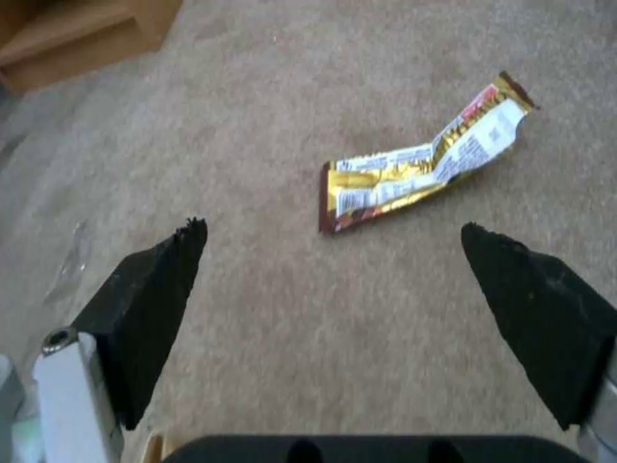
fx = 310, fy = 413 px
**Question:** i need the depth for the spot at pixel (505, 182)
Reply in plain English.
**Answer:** It's roughly 290 mm from the lens.

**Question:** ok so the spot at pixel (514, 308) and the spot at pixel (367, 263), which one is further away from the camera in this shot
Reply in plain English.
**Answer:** The spot at pixel (367, 263) lies farther out.

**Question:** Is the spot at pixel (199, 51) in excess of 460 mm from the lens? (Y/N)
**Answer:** Y

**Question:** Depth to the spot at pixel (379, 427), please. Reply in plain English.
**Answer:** I'd estimate 230 mm.

